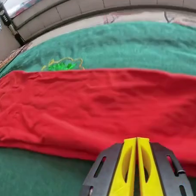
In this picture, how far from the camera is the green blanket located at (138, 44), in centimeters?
54.0 centimeters
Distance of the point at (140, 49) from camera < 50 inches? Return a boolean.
true
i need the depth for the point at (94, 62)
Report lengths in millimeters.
537 millimeters
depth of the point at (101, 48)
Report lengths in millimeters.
601 millimeters
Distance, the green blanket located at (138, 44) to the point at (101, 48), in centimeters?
16.6 centimeters
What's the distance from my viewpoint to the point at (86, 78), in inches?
17.8 inches
